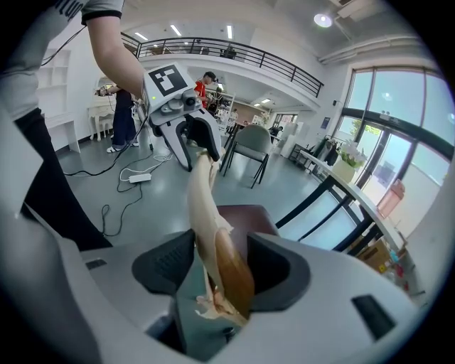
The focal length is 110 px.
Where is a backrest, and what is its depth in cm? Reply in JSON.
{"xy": [254, 136], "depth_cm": 112.8}
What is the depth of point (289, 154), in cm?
442.0
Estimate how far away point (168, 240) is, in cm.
6.9
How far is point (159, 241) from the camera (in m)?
0.07
